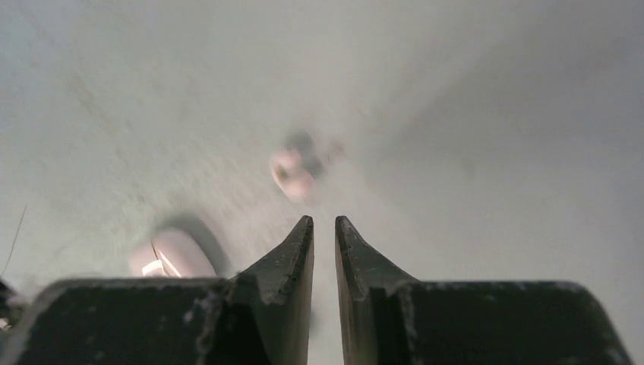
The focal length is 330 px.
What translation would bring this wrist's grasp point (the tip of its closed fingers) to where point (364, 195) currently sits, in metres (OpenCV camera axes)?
(0.023, -0.011, 0.034)

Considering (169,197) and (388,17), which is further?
(169,197)

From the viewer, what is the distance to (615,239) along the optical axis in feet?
0.58

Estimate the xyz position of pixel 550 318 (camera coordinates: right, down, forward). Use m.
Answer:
(0.022, 0.013, 0.032)

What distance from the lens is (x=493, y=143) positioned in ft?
0.54

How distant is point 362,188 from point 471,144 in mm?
61

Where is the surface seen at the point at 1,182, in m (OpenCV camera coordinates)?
(-0.208, 0.000, 0.208)

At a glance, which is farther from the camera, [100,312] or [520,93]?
[520,93]

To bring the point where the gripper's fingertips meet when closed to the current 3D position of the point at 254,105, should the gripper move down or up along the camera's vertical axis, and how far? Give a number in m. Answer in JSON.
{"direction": "up", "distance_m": 0.059}

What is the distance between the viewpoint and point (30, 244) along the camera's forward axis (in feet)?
0.74

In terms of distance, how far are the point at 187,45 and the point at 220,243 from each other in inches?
4.56

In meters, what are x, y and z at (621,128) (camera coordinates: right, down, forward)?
(0.143, -0.026, 0.156)

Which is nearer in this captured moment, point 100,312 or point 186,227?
point 100,312

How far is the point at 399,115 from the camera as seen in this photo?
0.17 metres

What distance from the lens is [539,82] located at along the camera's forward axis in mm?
153

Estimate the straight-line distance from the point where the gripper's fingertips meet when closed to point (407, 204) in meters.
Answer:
0.06

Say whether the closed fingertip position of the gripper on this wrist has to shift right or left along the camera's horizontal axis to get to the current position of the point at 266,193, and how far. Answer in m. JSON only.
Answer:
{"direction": "left", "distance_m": 0.033}

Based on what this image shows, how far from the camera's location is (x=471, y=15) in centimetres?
14.6

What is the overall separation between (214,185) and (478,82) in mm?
152

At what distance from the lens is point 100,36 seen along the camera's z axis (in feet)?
0.55

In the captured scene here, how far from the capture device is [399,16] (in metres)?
0.15

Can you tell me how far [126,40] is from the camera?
0.548ft

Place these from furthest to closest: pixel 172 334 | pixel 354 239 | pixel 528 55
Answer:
pixel 528 55
pixel 354 239
pixel 172 334

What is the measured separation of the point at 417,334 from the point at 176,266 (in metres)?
0.18

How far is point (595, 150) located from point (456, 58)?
0.277 ft

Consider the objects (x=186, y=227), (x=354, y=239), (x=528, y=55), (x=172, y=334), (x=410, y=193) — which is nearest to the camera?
(x=172, y=334)

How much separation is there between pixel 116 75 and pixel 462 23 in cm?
17.8
